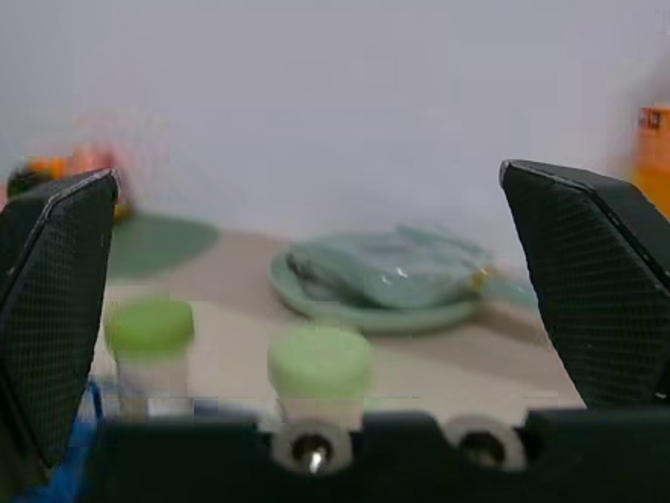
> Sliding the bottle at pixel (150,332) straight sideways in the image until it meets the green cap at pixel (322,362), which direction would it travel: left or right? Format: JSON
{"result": "right"}
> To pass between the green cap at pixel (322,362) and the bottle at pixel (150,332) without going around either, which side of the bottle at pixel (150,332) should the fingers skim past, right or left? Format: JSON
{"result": "right"}
